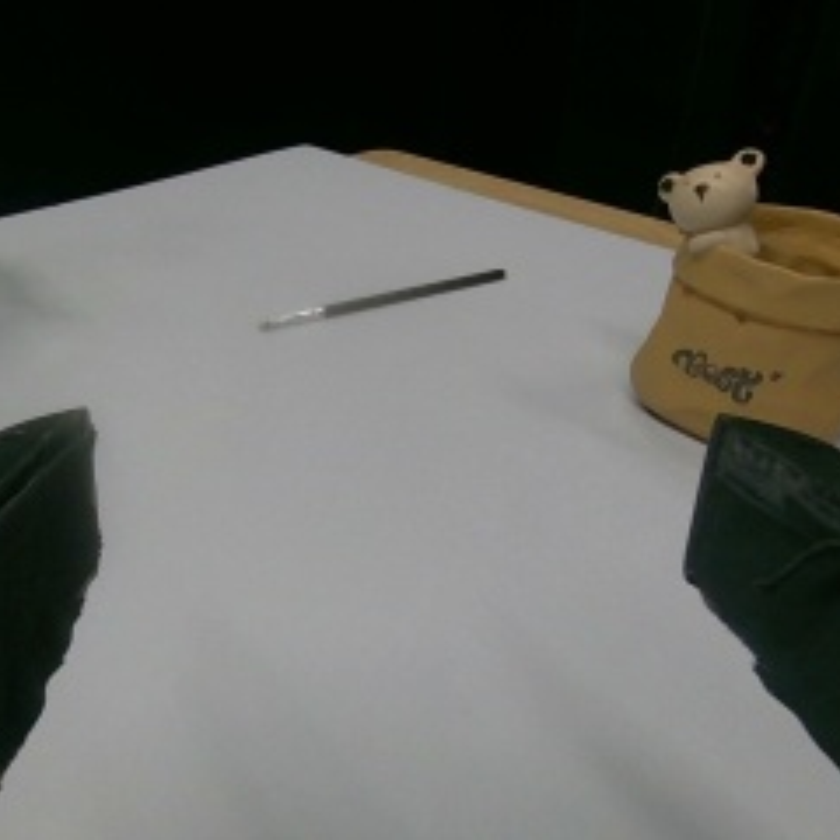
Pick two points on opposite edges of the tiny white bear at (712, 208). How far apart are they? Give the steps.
True span ~ 2.9 cm
Endpoints: (712, 162), (712, 246)
Apparent span = 246 - 162 = 84 px
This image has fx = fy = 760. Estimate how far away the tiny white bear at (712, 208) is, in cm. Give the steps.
Distance from the camera = focal length * true span / apparent span = 760 * 2.9 / 84 = 26.2 cm
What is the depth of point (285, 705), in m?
0.211
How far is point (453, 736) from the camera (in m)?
0.200
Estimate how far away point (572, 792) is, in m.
0.186
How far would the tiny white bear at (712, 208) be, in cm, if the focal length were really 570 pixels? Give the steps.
Distance from the camera = focal length * true span / apparent span = 570 * 2.9 / 84 = 19.7 cm
